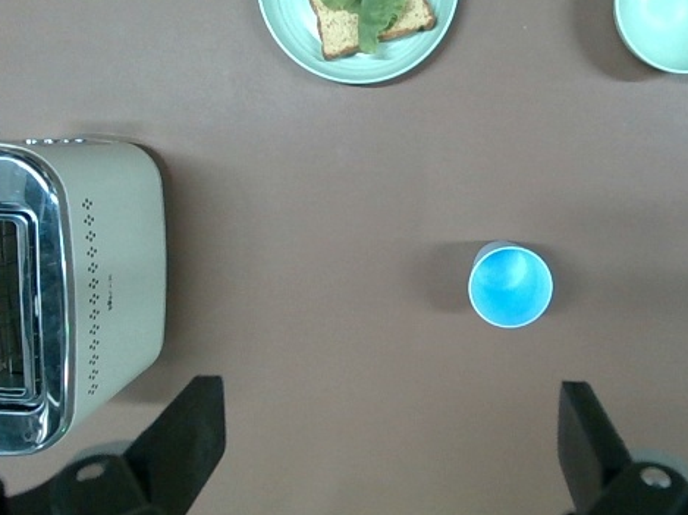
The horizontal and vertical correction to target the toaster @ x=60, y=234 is 27.3 cm to the left and 1.0 cm up.
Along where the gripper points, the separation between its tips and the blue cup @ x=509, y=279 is 42.5 cm.
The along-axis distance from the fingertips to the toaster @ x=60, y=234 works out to 27.1 cm.
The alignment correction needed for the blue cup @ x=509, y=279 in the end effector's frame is 9.4 cm to the right and 6.1 cm down.
